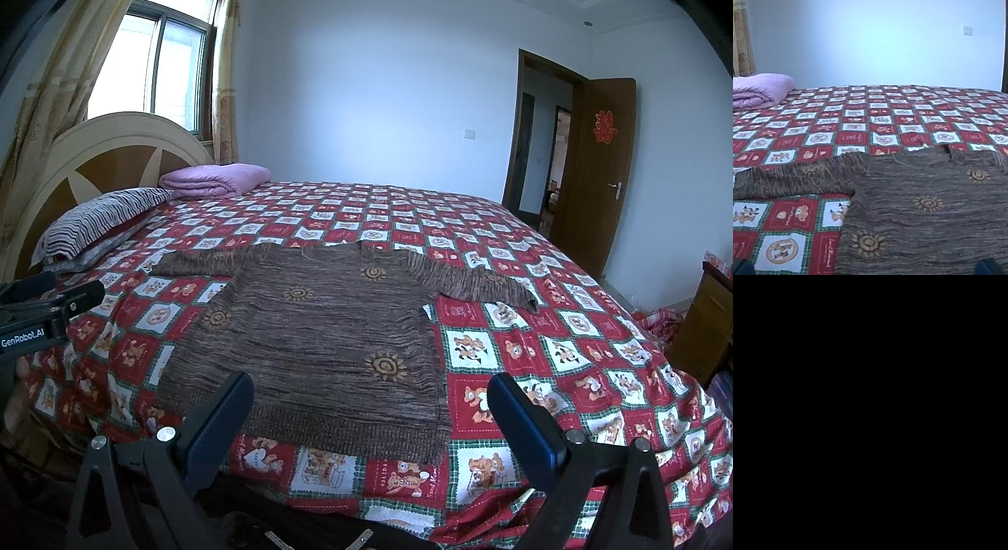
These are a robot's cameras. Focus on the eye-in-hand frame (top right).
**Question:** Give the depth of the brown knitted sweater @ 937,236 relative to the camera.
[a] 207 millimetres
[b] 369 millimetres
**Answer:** [b] 369 millimetres

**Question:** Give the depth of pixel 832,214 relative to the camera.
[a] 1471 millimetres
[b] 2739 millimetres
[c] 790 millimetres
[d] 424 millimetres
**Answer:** [d] 424 millimetres

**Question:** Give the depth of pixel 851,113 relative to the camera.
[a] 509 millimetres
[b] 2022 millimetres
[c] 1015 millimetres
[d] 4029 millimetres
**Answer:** [c] 1015 millimetres

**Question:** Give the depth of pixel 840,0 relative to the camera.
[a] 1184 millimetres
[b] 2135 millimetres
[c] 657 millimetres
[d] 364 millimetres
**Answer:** [b] 2135 millimetres

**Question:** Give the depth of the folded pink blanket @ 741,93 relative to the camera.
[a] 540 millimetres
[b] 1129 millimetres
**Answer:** [b] 1129 millimetres

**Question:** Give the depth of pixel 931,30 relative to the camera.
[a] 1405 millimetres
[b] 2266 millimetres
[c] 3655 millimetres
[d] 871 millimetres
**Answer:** [b] 2266 millimetres

